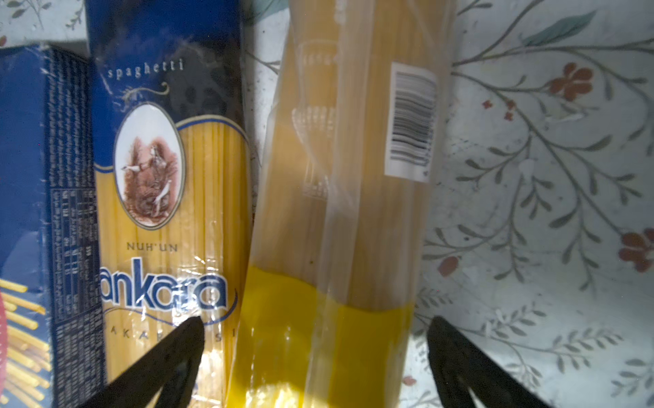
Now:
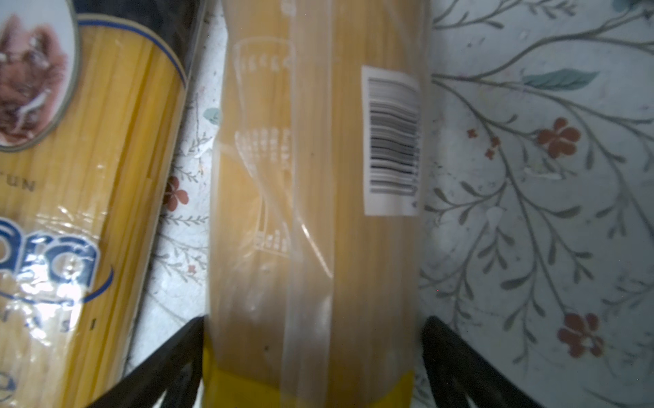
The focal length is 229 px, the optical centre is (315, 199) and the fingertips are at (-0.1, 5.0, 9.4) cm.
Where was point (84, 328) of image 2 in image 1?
[228, 337]
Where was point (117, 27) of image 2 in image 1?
[200, 122]
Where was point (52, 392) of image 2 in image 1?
[220, 385]
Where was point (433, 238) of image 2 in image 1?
[475, 202]
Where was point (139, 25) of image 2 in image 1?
[213, 115]
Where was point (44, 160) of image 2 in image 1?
[178, 228]
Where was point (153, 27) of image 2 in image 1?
[221, 113]
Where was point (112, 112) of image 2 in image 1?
[211, 181]
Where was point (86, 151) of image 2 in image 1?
[200, 214]
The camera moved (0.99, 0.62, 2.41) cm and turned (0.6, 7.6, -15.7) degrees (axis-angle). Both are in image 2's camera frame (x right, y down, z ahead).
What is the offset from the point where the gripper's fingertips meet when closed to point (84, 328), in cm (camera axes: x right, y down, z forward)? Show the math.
Same point in image 1: (228, 337)
Lens distortion: small
Corrected for the turn = (228, 337) rotated by (-0.6, -7.6, 15.7) degrees = (152, 315)
Shift in x = 152 - 84 = 68 px
Pixels from centre = 152 - 315 = -163 px
Depth = (focal length * move right - pixels from centre * move ahead) / shift = (229 * 0.99 - (-163) * 2.41) / 68 = (226.71 - (-392.83)) / 68 = 619.54 / 68 = 9.1 cm
Right of the camera: about -9.2 cm
Down from the camera: about 4.9 cm
Offset = (right, down, depth) - fingertips = (-9.2, 4.9, 9.1) - (-0.1, 5.0, 9.4) = (-9.1, -0.1, -0.3) cm
Would the fingertips close on that exact spot? no
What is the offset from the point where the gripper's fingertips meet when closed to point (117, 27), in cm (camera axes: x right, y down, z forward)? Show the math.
Same point in image 1: (200, 122)
Lens distortion: small
Corrected for the turn = (200, 122) rotated by (-0.6, -7.6, 15.7) degrees = (188, 85)
Shift in x = 188 - 117 = 71 px
Pixels from centre = 188 - 315 = -127 px
Depth = (focal length * move right - pixels from centre * move ahead) / shift = (229 * 0.99 - (-127) * 2.41) / 71 = (226.71 - (-306.07)) / 71 = 532.78 / 71 = 7.5 cm
Right of the camera: about -6.5 cm
Down from the camera: about -5.3 cm
Offset = (right, down, depth) - fingertips = (-6.5, -5.3, 7.5) - (-0.1, 5.0, 9.4) = (-6.4, -10.3, -1.9) cm
Would the fingertips close on that exact spot? no
